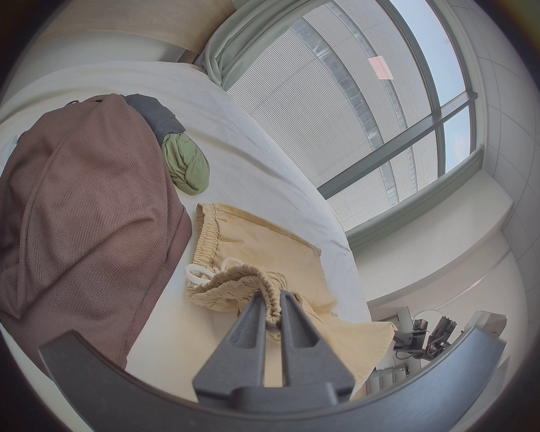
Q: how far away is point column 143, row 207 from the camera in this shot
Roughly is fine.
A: 14cm
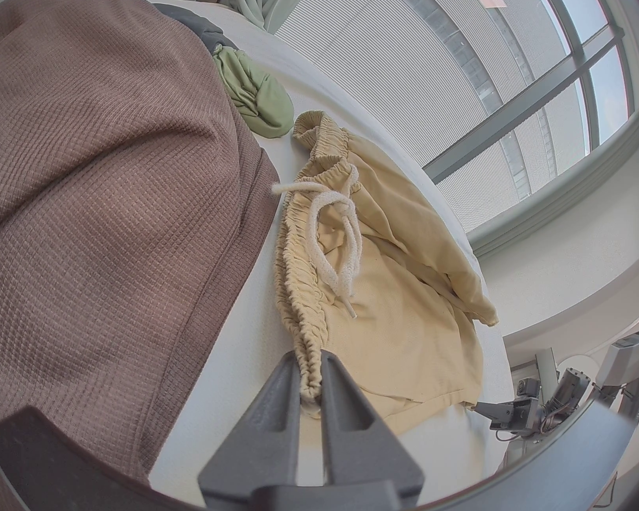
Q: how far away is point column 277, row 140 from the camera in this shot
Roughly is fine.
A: 20cm
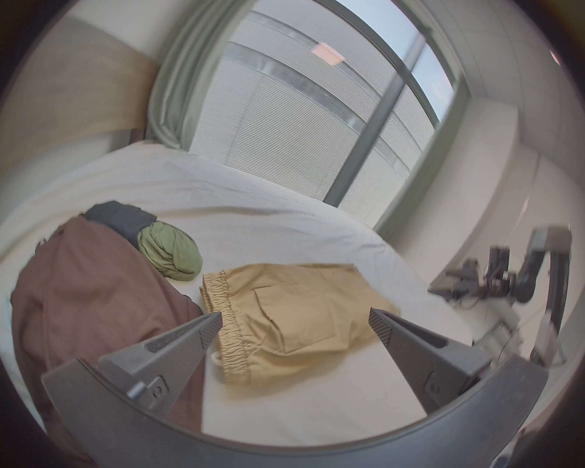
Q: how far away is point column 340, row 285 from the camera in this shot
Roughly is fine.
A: 40cm
